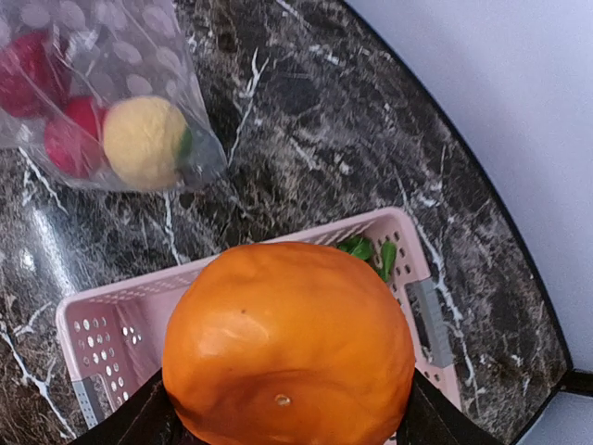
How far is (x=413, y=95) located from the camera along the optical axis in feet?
1.253

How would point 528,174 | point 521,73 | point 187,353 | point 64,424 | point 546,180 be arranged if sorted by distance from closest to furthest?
point 187,353 < point 64,424 < point 521,73 < point 546,180 < point 528,174

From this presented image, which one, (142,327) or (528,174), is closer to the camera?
(142,327)

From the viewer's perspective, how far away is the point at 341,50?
38.1cm

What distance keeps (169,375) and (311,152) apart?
298 mm

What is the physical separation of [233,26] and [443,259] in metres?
0.399

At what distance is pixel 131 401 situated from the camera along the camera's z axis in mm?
67

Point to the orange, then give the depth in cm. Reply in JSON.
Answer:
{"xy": [287, 337], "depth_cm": 6.5}

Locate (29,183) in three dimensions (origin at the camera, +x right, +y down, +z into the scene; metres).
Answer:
(-0.305, -0.047, 0.287)

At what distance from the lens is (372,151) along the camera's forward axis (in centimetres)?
35.1

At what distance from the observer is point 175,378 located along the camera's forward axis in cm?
7.0

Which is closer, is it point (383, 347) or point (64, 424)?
point (383, 347)

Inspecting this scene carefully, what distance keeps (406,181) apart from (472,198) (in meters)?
0.100

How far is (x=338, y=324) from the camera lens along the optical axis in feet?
0.223

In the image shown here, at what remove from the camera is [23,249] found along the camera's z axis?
0.887ft

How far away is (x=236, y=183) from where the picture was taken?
321mm

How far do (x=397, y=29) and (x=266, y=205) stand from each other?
33.2cm

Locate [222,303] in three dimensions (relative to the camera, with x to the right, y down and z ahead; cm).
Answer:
(-1.4, 1.8, 6.8)
